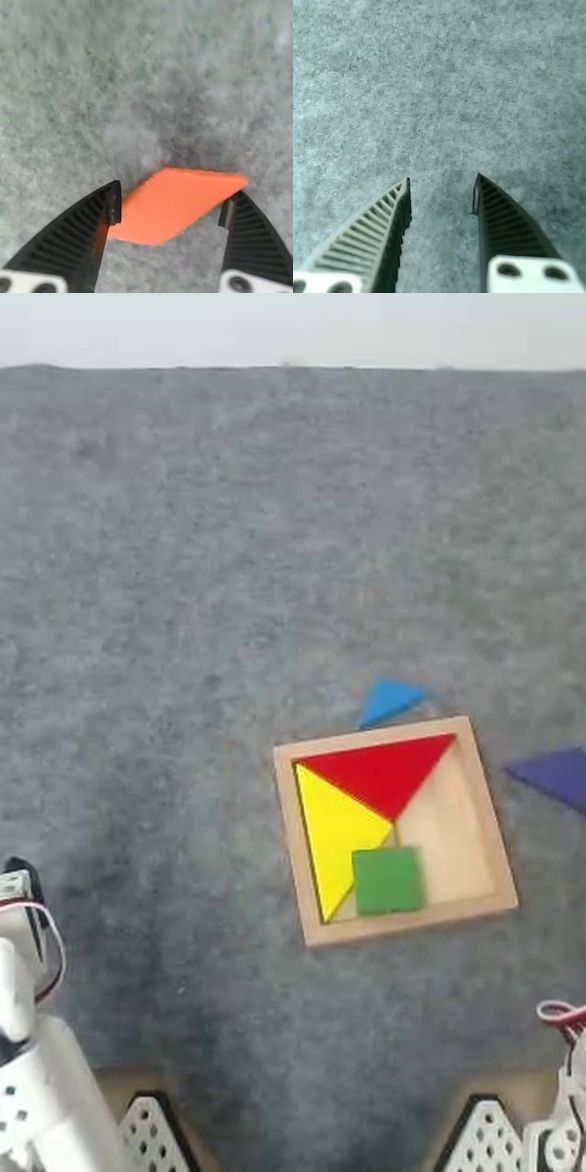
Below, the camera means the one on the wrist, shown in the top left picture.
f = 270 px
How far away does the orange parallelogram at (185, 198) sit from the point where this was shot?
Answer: ~119 millimeters
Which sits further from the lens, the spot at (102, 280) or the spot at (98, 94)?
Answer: the spot at (102, 280)
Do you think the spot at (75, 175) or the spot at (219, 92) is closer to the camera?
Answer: the spot at (219, 92)
